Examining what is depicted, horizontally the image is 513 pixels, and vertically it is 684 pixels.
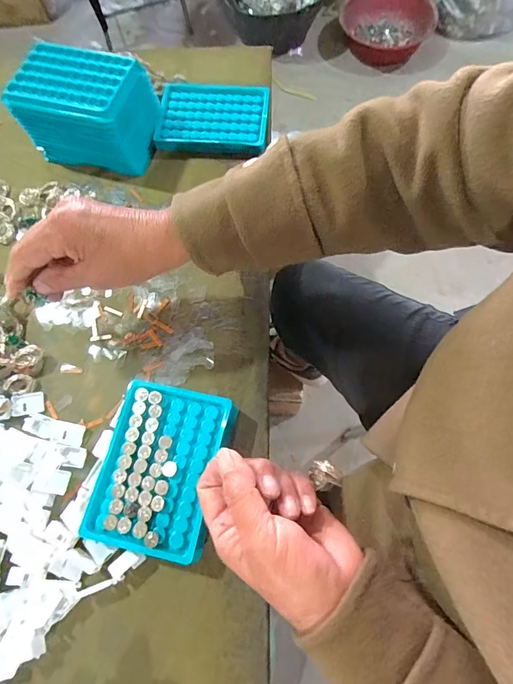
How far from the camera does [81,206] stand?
0.29 m

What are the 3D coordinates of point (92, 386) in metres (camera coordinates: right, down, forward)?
(-0.160, 0.044, 0.388)

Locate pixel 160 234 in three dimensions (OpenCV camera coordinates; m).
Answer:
(-0.072, -0.082, 0.303)

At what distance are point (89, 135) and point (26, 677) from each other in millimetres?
495

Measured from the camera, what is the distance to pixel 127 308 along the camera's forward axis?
1.359 ft

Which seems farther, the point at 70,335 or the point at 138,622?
the point at 70,335

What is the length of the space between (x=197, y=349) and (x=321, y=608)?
0.25 m

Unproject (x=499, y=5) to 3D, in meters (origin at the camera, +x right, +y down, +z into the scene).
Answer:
(0.921, -1.276, 1.477)

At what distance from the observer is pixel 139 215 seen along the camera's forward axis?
1.018ft

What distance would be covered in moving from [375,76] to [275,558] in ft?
6.07

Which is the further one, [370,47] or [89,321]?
[370,47]

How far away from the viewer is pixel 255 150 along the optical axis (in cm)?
47.3

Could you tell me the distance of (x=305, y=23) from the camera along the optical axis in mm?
1499

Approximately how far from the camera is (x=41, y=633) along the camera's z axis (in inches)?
11.69

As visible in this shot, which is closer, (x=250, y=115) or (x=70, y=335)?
(x=70, y=335)

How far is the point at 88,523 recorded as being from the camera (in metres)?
0.32

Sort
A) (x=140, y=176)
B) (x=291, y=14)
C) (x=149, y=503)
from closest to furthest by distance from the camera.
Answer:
(x=149, y=503) < (x=140, y=176) < (x=291, y=14)

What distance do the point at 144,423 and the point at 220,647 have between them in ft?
0.60

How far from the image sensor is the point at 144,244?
0.991 feet

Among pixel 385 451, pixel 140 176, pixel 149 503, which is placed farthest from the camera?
pixel 140 176

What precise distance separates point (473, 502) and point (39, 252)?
0.33m

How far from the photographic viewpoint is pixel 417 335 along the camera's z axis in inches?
18.07

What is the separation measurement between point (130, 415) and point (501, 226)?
31.7 cm
